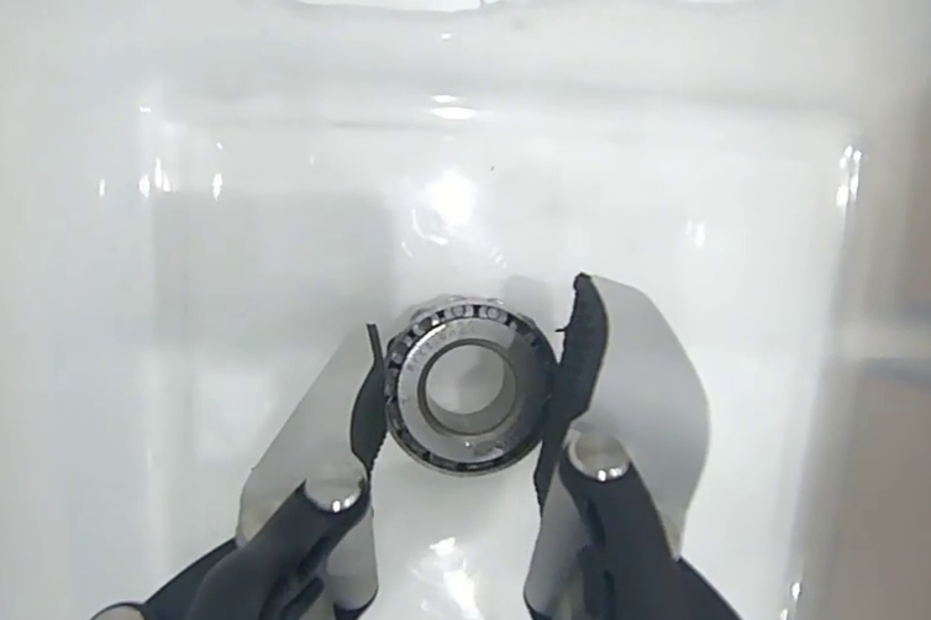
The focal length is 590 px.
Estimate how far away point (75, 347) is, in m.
0.134
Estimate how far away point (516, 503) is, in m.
0.148
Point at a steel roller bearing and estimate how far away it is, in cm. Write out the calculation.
Location: (468, 395)
Edge pixels: (471, 298), (471, 473)
Size in the image = 473 - 298 = 175 px
Actual size ≈ 3.7 cm
Depth = focal length × actual size / size in the image = 590 × 3.7 / 175 = 12.5 cm
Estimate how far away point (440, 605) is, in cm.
15.1
